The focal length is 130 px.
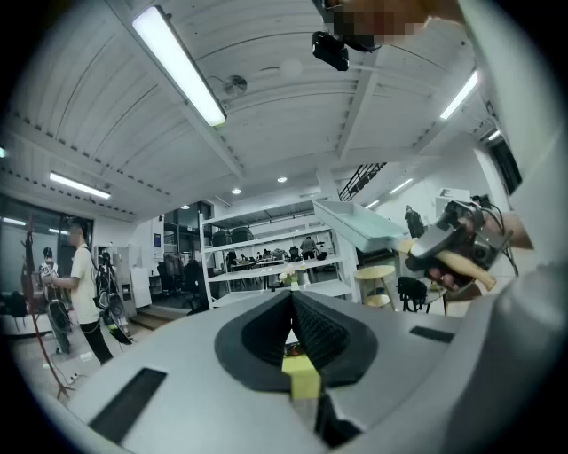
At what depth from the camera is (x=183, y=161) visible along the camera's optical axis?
1763mm

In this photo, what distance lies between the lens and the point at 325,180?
7.681 feet

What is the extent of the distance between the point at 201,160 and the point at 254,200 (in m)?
4.572

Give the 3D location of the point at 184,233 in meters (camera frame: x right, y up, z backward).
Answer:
(-4.484, -0.309, -5.074)

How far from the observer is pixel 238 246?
1.699 m

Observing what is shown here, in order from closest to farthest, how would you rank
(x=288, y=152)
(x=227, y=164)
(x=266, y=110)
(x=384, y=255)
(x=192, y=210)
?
1. (x=266, y=110)
2. (x=227, y=164)
3. (x=288, y=152)
4. (x=384, y=255)
5. (x=192, y=210)

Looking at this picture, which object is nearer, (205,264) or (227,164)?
(205,264)

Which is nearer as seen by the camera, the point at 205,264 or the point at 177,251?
the point at 205,264

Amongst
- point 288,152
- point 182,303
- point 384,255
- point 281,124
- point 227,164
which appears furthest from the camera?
point 384,255

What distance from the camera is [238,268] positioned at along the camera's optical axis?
13.992 ft

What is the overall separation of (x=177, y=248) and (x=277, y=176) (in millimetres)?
4989

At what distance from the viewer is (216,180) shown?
250.7 centimetres

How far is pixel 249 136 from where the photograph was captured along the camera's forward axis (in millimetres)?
1692

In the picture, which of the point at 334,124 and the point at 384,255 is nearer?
the point at 334,124

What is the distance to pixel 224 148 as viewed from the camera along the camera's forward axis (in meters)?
1.677

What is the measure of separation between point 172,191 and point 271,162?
2.296 metres

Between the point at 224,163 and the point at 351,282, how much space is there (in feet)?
8.921

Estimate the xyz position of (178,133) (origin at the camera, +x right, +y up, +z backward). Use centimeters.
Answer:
(-138.6, 121.0, -124.4)

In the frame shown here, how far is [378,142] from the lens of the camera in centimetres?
211.0

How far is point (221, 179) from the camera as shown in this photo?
250.1cm

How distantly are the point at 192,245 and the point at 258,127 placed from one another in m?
5.934

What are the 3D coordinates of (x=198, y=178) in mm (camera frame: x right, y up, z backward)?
(-1748, 960, -2313)

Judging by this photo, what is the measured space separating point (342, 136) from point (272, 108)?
125.1cm
